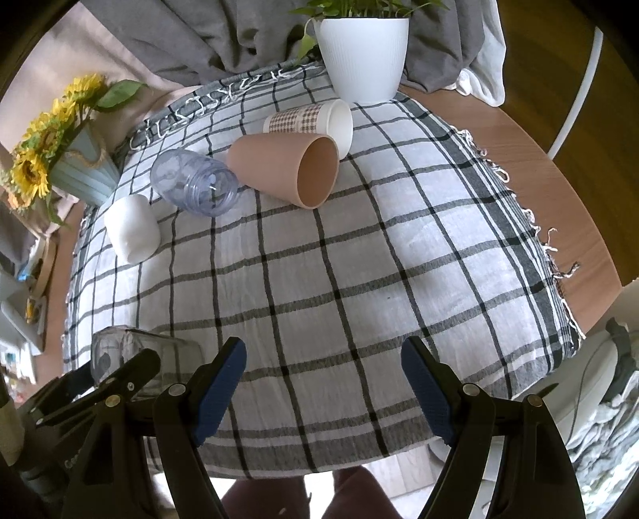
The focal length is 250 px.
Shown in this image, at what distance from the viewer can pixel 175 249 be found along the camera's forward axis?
25.2 centimetres

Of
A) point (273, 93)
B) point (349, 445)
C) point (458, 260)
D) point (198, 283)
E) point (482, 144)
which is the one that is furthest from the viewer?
point (273, 93)

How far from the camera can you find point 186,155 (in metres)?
0.226

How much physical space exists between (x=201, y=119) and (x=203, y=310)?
1.277 ft

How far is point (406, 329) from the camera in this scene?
0.187 metres

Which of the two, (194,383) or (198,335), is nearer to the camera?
(194,383)

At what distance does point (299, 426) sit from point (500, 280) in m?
0.219

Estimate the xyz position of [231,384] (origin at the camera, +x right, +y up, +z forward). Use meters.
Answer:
(-0.039, -0.047, 0.093)

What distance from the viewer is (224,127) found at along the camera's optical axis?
0.340m

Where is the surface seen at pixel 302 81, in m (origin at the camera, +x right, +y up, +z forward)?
(-0.040, 0.371, 0.365)

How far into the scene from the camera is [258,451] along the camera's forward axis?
0.162 m

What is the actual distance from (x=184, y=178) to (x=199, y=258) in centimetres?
8.8

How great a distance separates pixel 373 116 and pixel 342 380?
13.21 inches

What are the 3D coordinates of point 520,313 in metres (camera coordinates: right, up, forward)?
(0.183, -0.036, 0.173)

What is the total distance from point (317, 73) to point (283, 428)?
21.71 inches

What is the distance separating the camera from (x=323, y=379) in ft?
0.594

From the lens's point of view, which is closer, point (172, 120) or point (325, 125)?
point (325, 125)

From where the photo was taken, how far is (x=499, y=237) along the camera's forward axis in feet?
0.667

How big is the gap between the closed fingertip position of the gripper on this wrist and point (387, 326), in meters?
0.080

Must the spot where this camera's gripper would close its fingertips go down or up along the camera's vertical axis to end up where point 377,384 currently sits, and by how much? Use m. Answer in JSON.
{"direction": "down", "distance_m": 0.049}

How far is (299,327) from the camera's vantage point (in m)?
0.200

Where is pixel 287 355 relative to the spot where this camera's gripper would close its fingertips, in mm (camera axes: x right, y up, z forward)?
(-31, -30, 63)

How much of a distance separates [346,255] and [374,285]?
0.122 ft

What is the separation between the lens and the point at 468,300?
188 millimetres

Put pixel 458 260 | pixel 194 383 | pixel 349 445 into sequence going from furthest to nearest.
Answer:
pixel 458 260 > pixel 349 445 > pixel 194 383

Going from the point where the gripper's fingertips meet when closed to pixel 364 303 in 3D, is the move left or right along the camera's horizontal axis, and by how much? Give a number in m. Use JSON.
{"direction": "right", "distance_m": 0.032}

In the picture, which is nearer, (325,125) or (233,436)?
(233,436)
